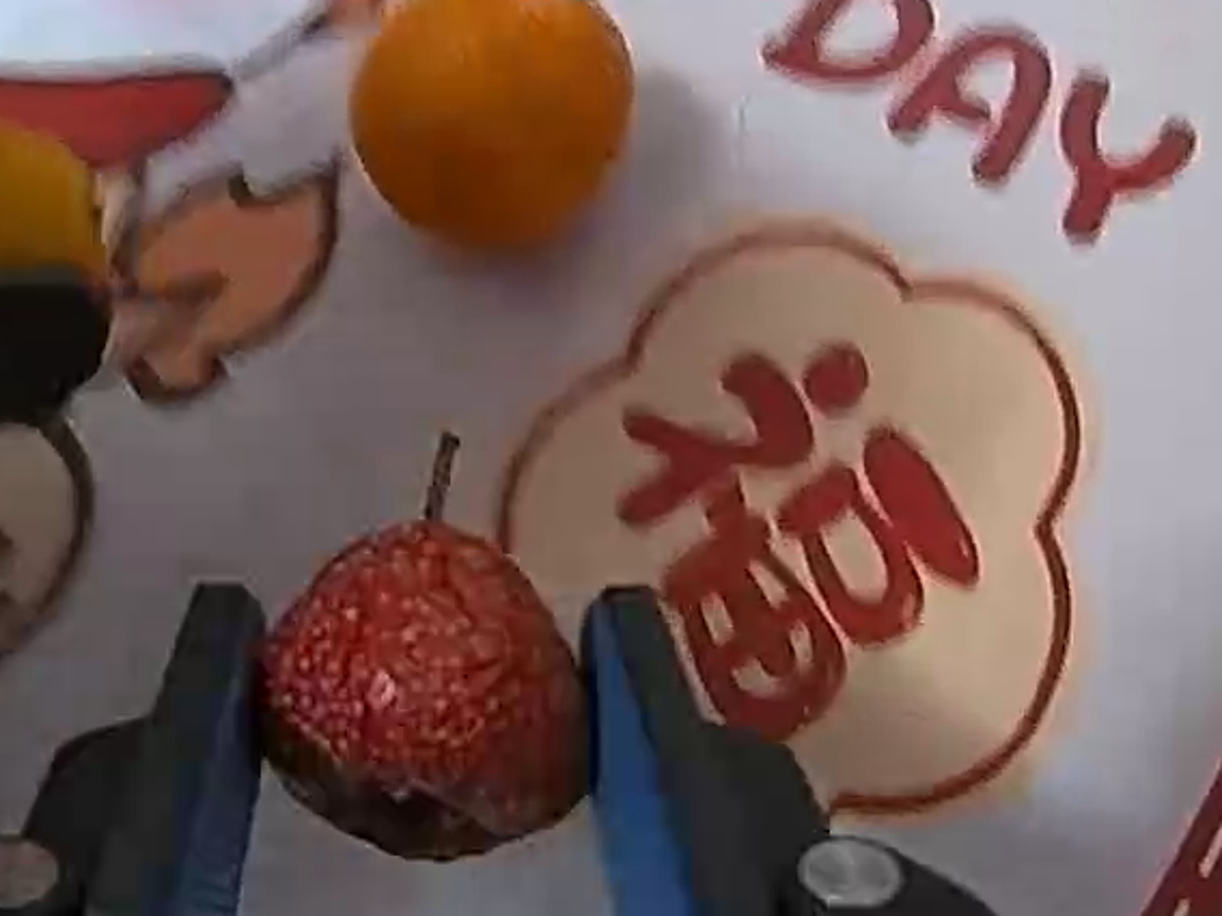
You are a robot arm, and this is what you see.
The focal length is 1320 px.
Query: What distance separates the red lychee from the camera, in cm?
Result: 10.2 centimeters
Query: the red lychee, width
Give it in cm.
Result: 2.7 centimeters
